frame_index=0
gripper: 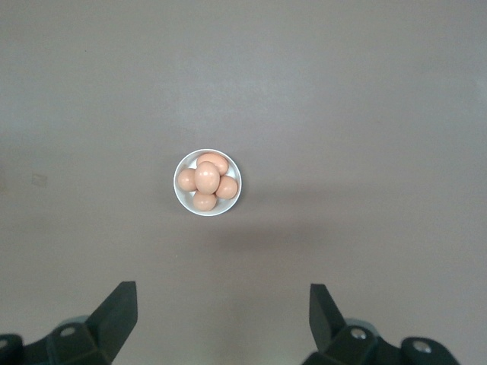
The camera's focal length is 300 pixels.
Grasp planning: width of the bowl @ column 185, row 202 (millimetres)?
about 123 millimetres
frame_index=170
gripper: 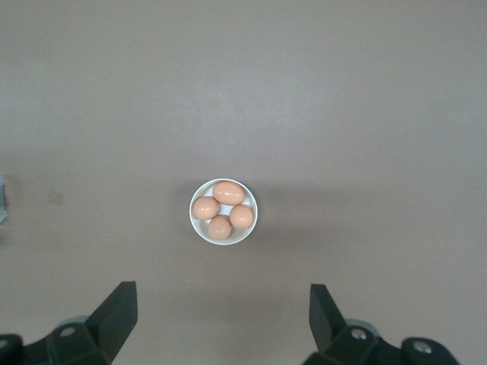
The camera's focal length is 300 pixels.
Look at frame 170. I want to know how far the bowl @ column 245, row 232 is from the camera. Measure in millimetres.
about 524 millimetres
